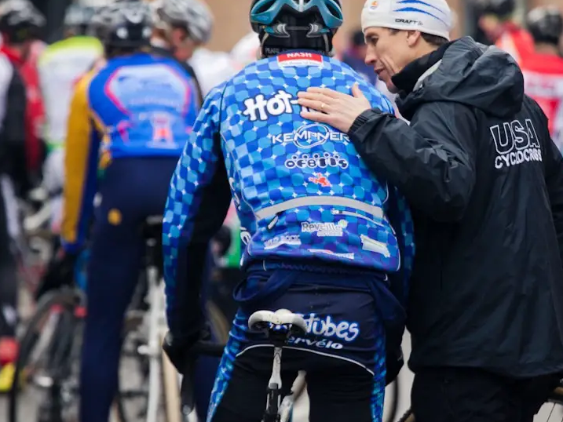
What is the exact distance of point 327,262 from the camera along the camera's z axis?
8.66 metres

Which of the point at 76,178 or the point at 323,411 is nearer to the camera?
the point at 323,411

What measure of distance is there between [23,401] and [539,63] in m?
6.64

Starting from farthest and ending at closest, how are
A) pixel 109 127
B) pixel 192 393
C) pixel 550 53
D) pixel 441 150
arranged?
pixel 550 53 > pixel 109 127 > pixel 192 393 > pixel 441 150

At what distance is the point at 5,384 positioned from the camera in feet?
62.6

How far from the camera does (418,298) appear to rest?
901cm

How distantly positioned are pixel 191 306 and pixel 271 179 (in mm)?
1065

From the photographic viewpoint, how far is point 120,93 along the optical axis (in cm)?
1328

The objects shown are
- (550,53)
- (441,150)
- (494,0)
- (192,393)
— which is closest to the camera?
(441,150)

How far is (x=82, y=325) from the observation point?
14.8 meters

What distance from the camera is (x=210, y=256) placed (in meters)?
13.8

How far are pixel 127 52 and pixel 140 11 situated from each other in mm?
190

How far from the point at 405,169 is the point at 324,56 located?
0.80 m

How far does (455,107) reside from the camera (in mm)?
8774

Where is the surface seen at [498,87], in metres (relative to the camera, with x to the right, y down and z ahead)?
(0.61, -0.35, 8.86)

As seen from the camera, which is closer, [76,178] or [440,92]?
[440,92]

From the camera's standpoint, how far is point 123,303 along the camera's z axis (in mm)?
13203

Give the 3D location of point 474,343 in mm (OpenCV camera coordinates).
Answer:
(535, 366, 8745)

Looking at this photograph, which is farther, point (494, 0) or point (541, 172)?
point (494, 0)

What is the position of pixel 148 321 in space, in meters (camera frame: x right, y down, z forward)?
(-0.57, 0.48, 13.63)

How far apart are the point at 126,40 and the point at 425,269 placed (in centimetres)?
486

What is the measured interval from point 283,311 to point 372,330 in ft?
1.18

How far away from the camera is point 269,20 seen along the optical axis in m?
9.18
